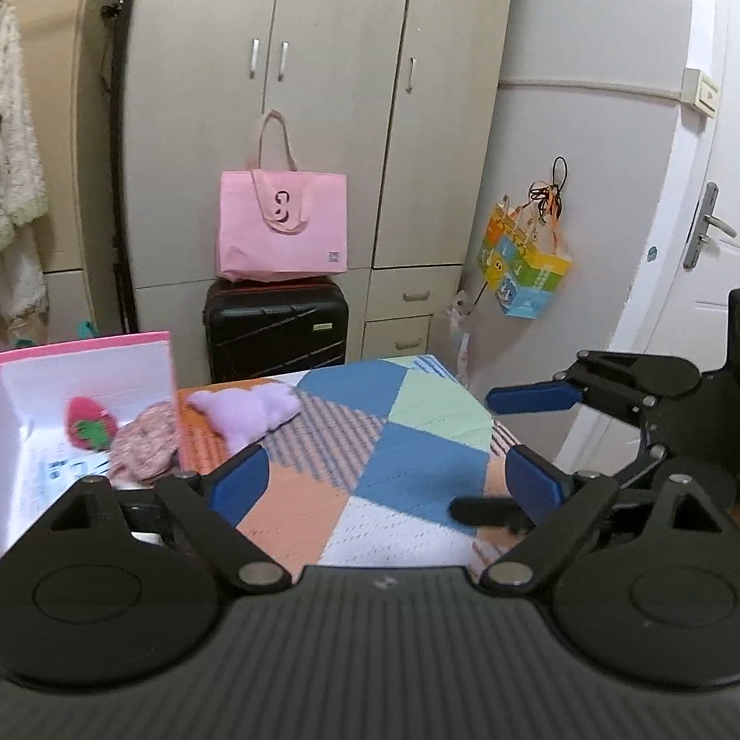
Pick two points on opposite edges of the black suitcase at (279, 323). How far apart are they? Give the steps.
Actual size ~ 34.1 cm
Edges: (206, 333), (347, 314)
Size in the image = sqrt((347 - 206)**2 + (333 - 314)**2) = 142 px
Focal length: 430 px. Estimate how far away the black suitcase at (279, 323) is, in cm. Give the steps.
Distance = focal length * actual size / size in the image = 430 * 34.1 / 142 = 103.3 cm
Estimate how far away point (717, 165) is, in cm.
66.3
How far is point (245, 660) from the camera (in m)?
0.039
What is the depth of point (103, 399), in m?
0.373
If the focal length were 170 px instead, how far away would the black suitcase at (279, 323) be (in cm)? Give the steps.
Distance = focal length * actual size / size in the image = 170 * 34.1 / 142 = 40.8 cm
